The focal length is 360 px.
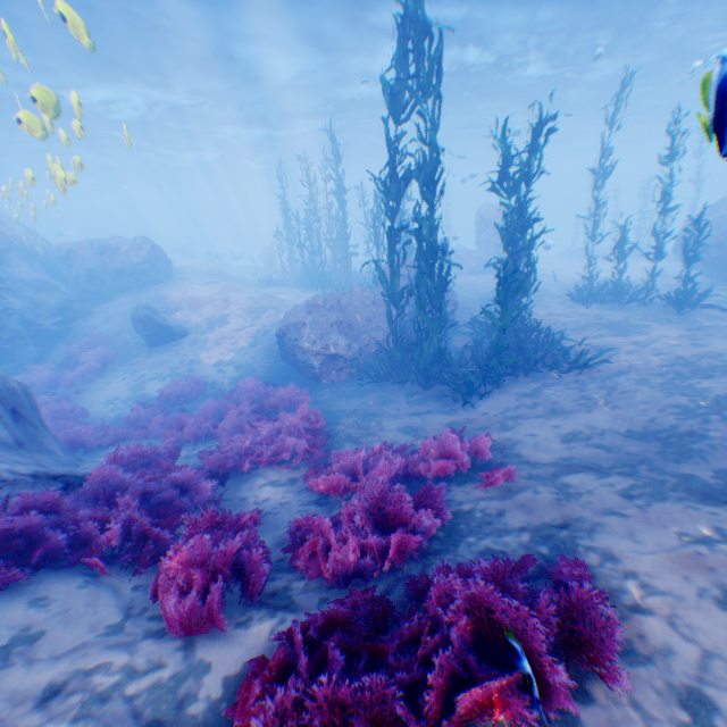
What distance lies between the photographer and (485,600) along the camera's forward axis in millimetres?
2373

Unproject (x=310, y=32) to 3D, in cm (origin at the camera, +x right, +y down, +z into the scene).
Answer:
(-267, -1672, 1836)

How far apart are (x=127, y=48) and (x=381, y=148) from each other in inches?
1114

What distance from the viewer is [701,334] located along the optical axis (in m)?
8.80

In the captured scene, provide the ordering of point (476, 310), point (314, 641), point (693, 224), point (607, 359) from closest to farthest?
point (314, 641) → point (607, 359) → point (693, 224) → point (476, 310)

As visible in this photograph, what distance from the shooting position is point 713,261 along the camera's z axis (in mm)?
14914

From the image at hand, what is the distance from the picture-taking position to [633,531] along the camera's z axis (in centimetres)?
354

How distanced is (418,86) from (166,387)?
36.9 ft

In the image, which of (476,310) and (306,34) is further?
(306,34)

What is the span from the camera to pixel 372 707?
5.92 ft

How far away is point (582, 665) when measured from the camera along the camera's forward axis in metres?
2.18

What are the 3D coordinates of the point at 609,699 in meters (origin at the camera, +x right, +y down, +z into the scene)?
(1.44, 1.96, 2.12)

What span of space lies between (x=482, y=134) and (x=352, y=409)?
135 ft

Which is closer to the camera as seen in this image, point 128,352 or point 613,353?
point 613,353

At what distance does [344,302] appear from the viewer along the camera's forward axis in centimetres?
1290

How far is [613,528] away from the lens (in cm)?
362

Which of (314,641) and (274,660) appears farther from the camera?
(314,641)

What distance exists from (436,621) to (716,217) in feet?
70.5

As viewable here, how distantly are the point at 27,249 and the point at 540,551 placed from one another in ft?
85.4

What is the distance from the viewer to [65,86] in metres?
22.6

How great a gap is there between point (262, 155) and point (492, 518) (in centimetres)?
4745

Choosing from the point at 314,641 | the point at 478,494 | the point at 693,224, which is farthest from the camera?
the point at 693,224

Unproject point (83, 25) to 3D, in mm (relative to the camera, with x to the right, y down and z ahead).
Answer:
(-4709, -5683, 6113)
